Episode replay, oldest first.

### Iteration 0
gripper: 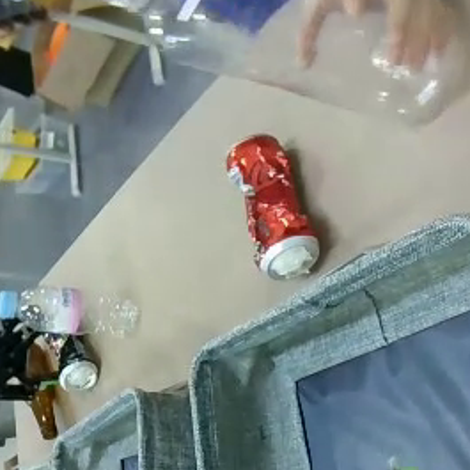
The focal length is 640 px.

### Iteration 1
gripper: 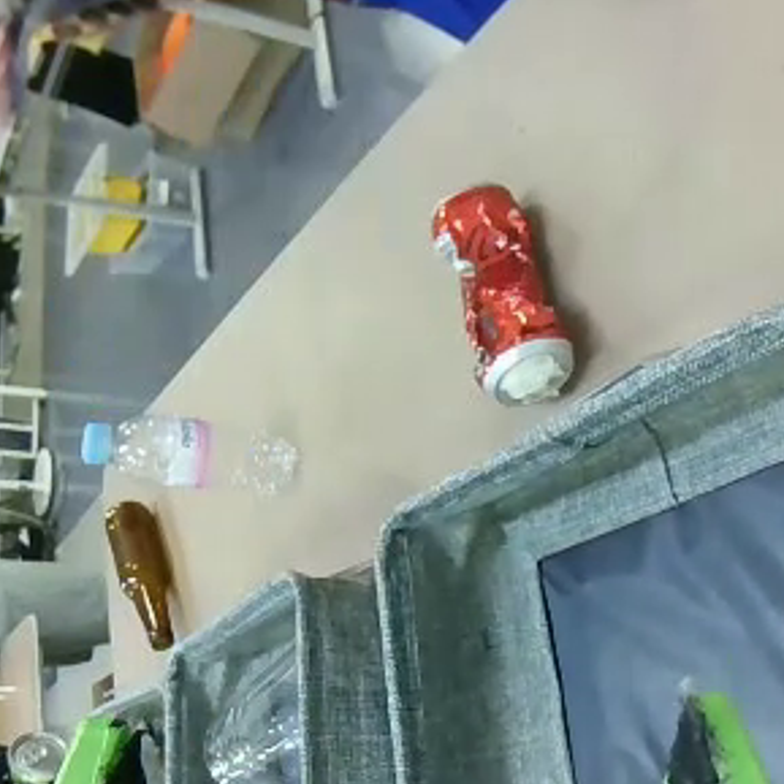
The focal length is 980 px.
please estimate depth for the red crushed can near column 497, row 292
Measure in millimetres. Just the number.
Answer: 522
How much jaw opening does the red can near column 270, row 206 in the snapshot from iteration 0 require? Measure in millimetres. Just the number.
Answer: 48
